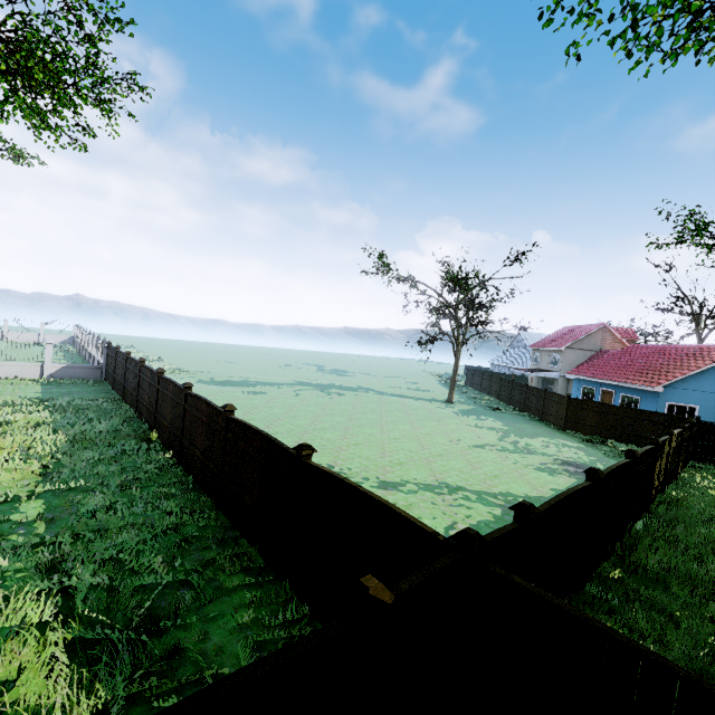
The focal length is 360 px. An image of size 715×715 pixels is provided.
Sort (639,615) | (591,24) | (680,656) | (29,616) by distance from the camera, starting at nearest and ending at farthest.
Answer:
(29,616)
(680,656)
(639,615)
(591,24)

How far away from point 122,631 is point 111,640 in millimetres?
538

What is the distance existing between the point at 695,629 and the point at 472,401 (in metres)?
28.9

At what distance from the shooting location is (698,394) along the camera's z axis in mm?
22688

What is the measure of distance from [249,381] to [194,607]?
25.6m

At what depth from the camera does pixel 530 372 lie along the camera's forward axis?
4091cm

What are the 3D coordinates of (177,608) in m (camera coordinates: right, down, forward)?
(-2.82, 3.92, 5.58)

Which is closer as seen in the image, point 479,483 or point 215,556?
point 215,556

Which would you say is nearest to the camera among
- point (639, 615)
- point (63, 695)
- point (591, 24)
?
point (63, 695)

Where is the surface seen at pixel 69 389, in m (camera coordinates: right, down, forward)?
(-15.80, 1.75, 19.64)

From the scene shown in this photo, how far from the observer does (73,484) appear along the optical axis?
8.98 meters

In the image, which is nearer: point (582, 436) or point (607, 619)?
point (607, 619)

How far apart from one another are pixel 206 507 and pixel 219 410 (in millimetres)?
2303

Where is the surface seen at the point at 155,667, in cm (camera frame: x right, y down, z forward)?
(-240, 369, 426)

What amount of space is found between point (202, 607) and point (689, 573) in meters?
9.90

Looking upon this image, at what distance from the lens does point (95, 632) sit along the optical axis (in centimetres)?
485

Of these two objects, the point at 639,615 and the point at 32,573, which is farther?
the point at 639,615

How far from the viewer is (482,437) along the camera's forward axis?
19641 millimetres

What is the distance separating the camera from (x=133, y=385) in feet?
55.3

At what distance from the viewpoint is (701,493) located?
44.7ft

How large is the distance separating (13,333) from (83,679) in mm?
52533

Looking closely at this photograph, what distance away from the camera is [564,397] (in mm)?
24656

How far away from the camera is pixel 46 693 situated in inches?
164
